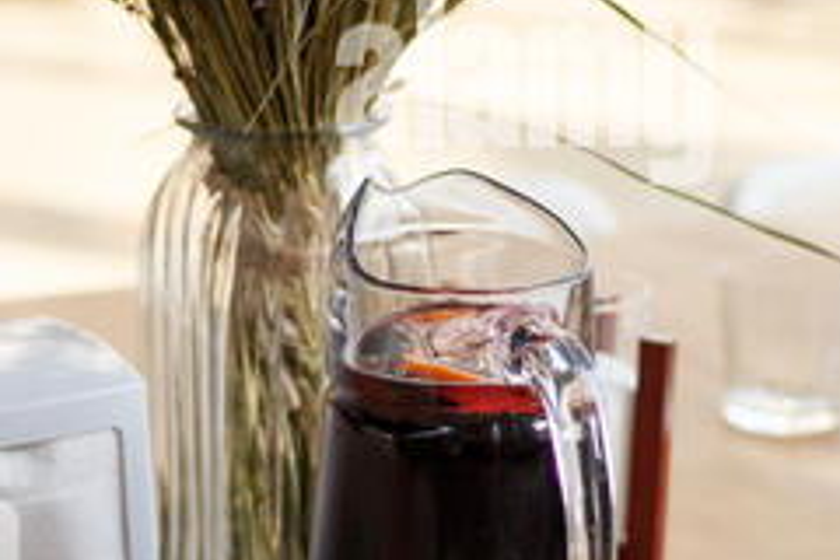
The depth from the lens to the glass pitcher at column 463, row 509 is 1.25 meters.
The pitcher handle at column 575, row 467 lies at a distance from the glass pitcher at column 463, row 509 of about 0.06 meters.
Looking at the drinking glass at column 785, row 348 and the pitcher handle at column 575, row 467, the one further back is the drinking glass.
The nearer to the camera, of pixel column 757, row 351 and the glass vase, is the glass vase.
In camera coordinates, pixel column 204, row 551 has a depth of 1.40 meters.
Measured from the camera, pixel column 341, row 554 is 1.27 meters away.
